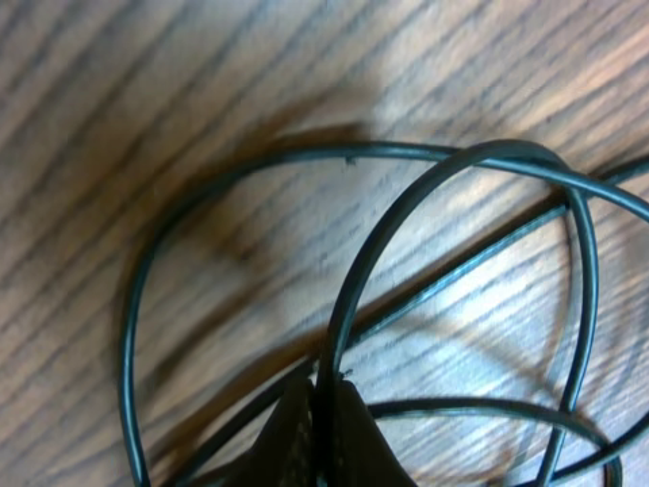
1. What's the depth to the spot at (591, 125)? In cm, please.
It's about 12 centimeters away.
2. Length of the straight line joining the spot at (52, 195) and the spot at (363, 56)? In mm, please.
Best guess: 80 millimeters.
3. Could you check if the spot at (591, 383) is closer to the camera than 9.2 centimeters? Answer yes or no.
no
